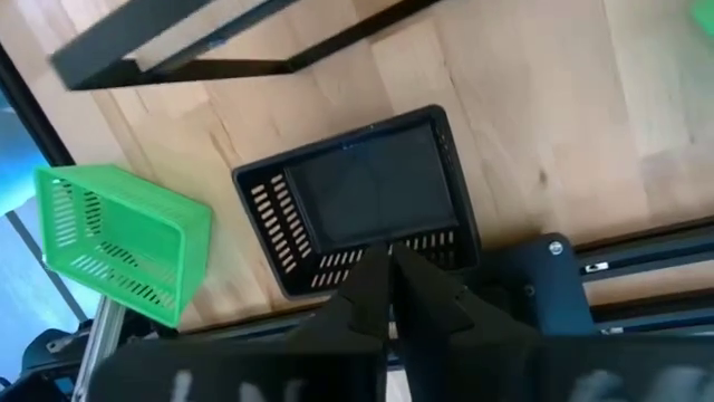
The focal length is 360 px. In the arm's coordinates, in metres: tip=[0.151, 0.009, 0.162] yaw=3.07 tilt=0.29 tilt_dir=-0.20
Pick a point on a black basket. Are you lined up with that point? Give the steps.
Black basket: pixel (357, 201)
Going straight down, the gripper lands at: (440, 152)
Gap right in the picture ≈ -0.063 m
Gap up in the picture ≈ -0.044 m
Picture right, in the arm's axes = (cos(yaw), sin(yaw)) = (cos(3.07), sin(3.07)) = (-0.997, 0.072)
Picture up, in the arm's axes = (-sin(yaw), cos(yaw)) = (-0.072, -0.997)
Move = gap right × picture right + gap up × picture up = -0.063 × (-0.997, 0.072) + (-0.044) × (-0.072, -0.997) = (0.066, 0.039) m
Goal = tip + move = (0.151, 0.009) + (0.066, 0.039) = (0.217, 0.048) m
Distance to move = √(0.066² + 0.039²) = 0.077 m
Lined up (within 0.02 m)? 0.077 ≥ 0.02, so no
